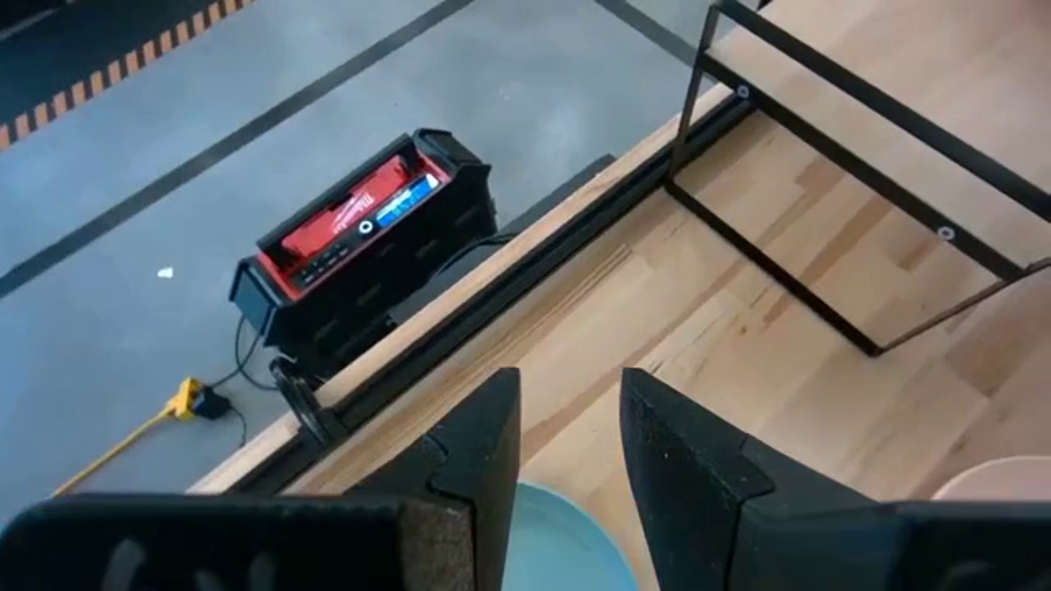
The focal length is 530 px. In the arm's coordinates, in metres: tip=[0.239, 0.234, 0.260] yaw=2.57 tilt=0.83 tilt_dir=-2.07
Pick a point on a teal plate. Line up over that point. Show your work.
Teal plate: at (564, 555)
Spot straight below the gripper: (579, 513)
Gap right in the image ≈ -0.011 m
Gap up in the image ≈ -0.024 m
Image right, in the arm's axes = (cos(yaw), sin(yaw)) = (cos(2.57), sin(2.57)) = (-0.841, 0.541)
Image up, in the arm's axes = (-sin(yaw), cos(yaw)) = (-0.541, -0.841)
Move = gap right × image right + gap up × image up = -0.011 × (-0.841, 0.541) + (-0.024) × (-0.541, -0.841) = (0.022, 0.014) m
Target = tip + move = (0.239, 0.234) + (0.022, 0.014) = (0.261, 0.248) m
Distance to move = √(0.022² + 0.014²) = 0.026 m
Lined up before the move (within 0.02 m)? 0.026 ≥ 0.02, so no
